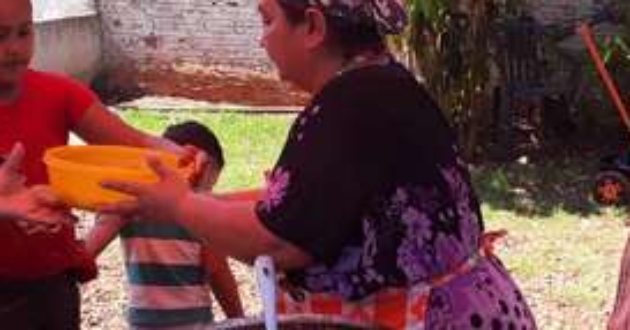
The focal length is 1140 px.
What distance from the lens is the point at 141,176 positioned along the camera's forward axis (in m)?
2.24

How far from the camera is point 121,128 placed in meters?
3.13

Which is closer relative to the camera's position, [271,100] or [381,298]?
[381,298]

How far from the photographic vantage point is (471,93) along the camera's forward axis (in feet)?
27.7

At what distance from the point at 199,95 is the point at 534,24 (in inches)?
150

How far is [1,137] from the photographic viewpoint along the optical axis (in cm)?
294

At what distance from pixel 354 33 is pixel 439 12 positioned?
5962 millimetres

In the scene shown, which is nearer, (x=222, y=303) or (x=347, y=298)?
(x=347, y=298)

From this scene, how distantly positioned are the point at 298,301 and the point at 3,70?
3.58 ft

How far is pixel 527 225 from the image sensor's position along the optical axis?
7042 mm

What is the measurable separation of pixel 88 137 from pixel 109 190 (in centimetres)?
92

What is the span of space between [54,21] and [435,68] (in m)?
4.39

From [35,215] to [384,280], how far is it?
0.70m

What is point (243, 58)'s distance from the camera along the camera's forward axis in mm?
11145

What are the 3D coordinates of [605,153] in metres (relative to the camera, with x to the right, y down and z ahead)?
(2.27, -0.09, 8.74)

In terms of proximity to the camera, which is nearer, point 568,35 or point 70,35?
point 568,35

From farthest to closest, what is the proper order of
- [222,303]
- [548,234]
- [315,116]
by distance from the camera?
[548,234] > [222,303] > [315,116]

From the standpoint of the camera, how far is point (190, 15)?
37.2ft

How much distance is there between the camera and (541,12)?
9.29 m

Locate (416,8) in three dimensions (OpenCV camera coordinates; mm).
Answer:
(692, -1068, 7715)

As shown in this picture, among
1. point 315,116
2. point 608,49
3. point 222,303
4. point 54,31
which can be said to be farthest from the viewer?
point 54,31

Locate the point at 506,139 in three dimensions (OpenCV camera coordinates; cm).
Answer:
(153, -20, 900)

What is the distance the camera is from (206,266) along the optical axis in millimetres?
3666
